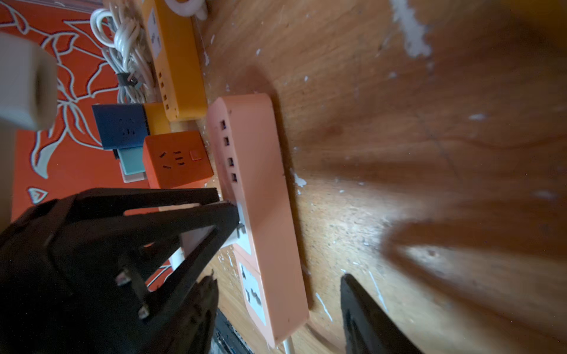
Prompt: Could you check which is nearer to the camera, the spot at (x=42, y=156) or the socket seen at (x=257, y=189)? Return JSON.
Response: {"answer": "socket seen at (x=257, y=189)"}

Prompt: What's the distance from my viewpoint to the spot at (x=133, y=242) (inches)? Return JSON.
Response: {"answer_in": 4.1}

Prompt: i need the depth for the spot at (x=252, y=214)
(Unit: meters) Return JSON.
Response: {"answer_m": 0.126}

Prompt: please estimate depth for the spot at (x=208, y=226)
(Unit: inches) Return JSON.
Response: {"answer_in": 5.2}

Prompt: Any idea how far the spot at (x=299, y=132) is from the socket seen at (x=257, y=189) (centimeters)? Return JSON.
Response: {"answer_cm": 4.3}

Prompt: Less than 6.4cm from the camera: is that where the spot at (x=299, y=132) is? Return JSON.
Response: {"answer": false}

